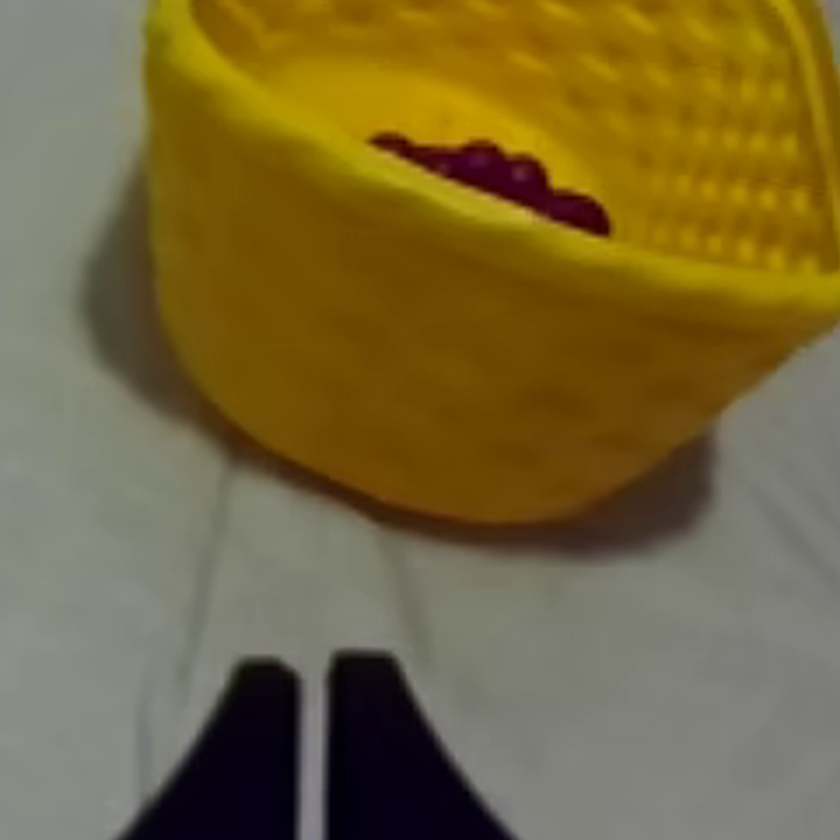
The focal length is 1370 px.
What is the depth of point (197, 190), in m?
0.287
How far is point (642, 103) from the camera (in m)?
0.447
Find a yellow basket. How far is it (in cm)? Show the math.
Pixel: (453, 358)
Endpoints: (152, 9), (809, 338)
Apparent size = √((809 - 152)² + (338 - 9)²) = 735 px
True size ≈ 15.7 cm
Depth = focal length × true size / apparent size = 1370 × 15.7 / 735 = 29.3 cm
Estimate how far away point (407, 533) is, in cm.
34.2
